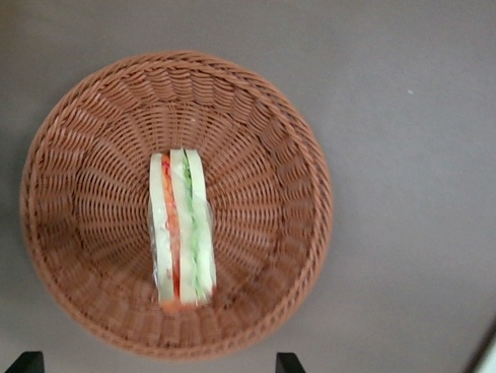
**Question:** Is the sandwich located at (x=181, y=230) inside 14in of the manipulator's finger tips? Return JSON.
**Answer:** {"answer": true}

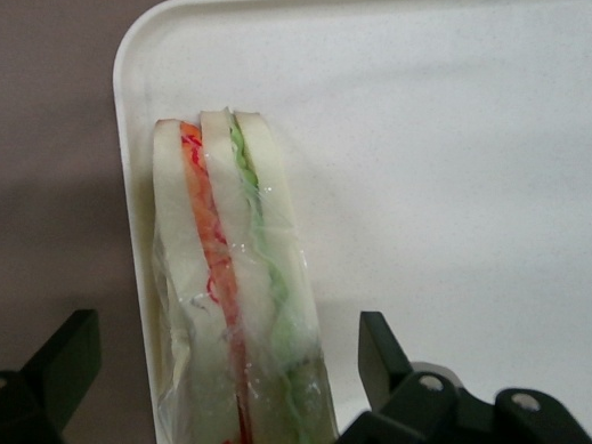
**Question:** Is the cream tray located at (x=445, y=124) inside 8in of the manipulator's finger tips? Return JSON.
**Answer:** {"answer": true}

